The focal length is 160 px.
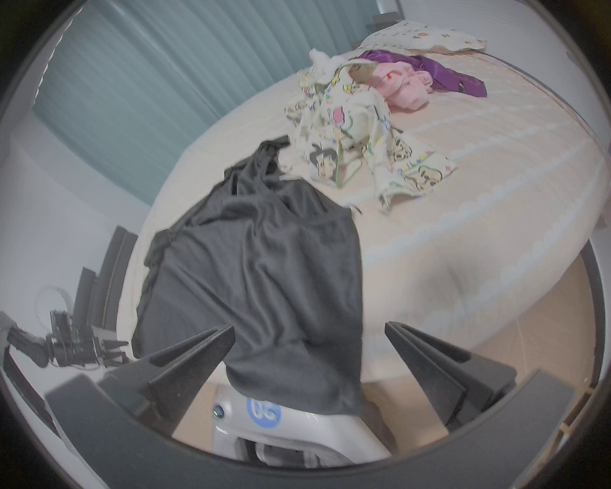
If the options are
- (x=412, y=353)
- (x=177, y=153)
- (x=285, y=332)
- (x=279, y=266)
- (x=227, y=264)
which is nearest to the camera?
(x=412, y=353)

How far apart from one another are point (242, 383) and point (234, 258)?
15.9cm

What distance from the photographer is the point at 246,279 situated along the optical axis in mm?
195

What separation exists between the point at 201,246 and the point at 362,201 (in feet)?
0.927

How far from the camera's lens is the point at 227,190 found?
0.290 meters

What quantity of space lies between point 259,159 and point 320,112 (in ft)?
0.425

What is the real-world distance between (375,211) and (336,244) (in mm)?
57

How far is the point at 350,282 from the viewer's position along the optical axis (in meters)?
0.146

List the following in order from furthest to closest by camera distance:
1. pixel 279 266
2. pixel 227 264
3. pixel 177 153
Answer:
pixel 177 153, pixel 227 264, pixel 279 266

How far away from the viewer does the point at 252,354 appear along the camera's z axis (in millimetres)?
151

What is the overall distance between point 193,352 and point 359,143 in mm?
259

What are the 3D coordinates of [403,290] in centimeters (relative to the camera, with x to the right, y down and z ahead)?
(8.5, 3.9, 12.5)

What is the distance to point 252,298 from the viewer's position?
0.591 feet

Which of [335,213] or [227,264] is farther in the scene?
[227,264]

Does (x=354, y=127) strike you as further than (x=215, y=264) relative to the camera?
No

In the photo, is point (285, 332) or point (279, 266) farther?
point (279, 266)

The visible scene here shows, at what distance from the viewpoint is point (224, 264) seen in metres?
0.227

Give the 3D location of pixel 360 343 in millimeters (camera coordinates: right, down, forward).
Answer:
(48, 84, 124)

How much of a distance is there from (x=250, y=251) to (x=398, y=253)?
0.573 feet

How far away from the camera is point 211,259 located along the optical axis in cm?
24.7

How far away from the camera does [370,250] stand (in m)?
0.153

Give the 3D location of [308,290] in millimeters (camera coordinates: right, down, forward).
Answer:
(3, 46, 160)

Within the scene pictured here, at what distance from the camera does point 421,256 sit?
12.9 cm
